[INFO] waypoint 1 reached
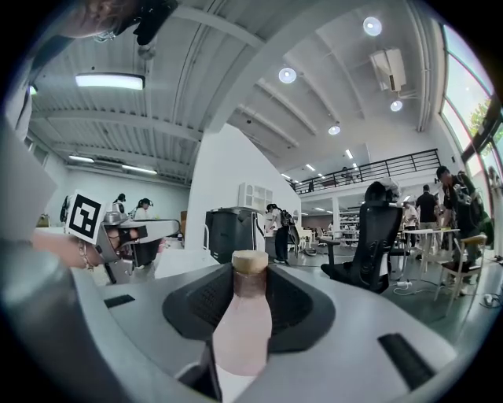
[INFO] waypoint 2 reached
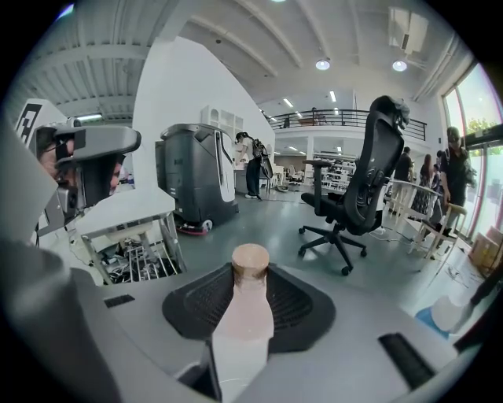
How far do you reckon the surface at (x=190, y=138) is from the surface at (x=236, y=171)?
About 1.99 metres.
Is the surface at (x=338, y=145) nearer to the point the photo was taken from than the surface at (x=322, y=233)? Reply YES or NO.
NO.
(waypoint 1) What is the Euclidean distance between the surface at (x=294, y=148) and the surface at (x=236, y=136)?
About 5.42 metres.
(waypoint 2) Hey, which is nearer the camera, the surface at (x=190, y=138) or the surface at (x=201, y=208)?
The surface at (x=190, y=138).
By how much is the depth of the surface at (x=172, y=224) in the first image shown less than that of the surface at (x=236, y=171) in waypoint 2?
2.65 metres.
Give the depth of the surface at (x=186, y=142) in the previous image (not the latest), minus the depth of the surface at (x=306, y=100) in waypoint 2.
-2.49 metres.
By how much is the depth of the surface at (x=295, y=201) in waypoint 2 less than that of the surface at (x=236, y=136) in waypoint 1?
0.48 metres.
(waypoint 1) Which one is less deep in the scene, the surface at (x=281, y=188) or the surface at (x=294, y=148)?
The surface at (x=281, y=188).
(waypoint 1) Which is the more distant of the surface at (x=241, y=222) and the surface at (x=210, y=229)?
The surface at (x=210, y=229).
